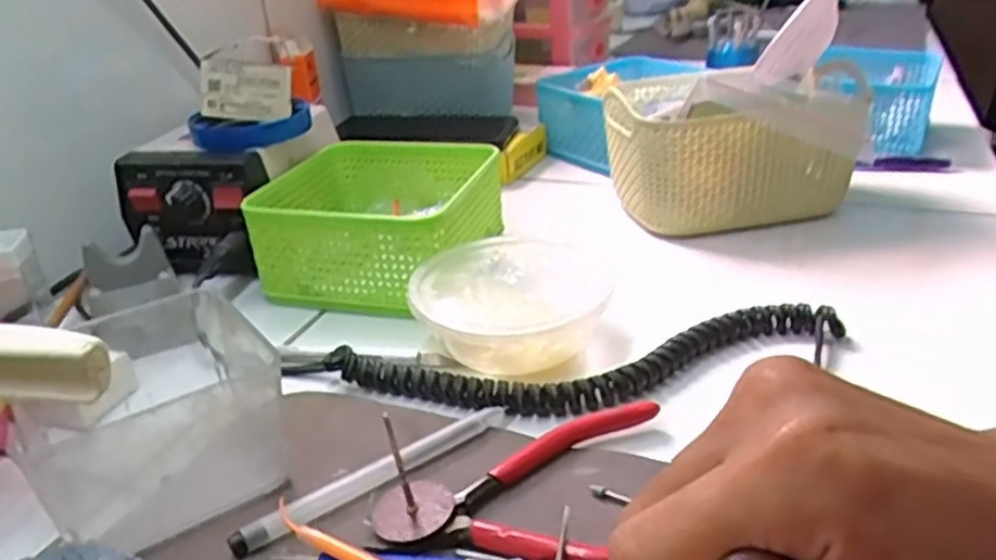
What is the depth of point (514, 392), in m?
0.373
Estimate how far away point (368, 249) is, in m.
0.474
